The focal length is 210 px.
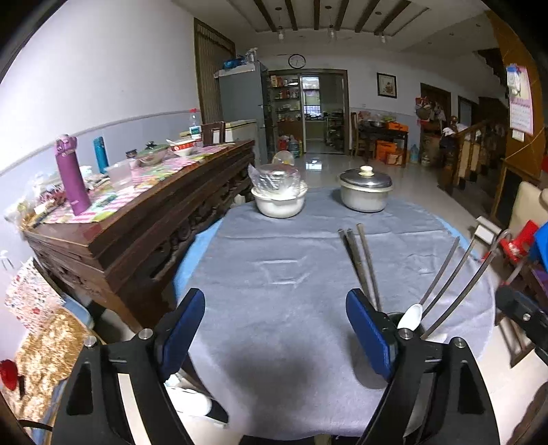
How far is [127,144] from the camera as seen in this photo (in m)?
1.236

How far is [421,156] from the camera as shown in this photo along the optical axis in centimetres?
378.9

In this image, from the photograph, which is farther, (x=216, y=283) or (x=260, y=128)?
(x=260, y=128)

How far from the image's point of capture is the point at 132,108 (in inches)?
46.30

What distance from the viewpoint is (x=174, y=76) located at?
5.169 ft

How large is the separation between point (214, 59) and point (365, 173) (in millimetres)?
3166

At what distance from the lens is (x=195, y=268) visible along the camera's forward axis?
1.602 ft

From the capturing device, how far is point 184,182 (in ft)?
1.688

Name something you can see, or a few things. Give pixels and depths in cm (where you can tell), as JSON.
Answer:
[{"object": "dark wooden sideboard", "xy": [137, 219], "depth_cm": 36.2}, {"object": "holder", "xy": [397, 317], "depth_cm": 22.8}, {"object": "purple bottle", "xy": [72, 175]}, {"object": "lidded steel pot", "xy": [365, 192], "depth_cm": 63.4}]

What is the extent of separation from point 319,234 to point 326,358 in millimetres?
364

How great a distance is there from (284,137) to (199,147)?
358.4 centimetres

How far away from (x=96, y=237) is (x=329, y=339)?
434mm

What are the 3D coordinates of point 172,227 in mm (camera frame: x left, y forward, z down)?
(254, 484, -18)

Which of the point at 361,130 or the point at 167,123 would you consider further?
the point at 361,130

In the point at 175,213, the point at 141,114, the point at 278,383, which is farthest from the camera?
the point at 141,114

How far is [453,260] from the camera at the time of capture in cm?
42.4

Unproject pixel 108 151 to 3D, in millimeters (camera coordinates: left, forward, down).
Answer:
(1176, 1059, -594)

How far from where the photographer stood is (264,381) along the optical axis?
262 millimetres
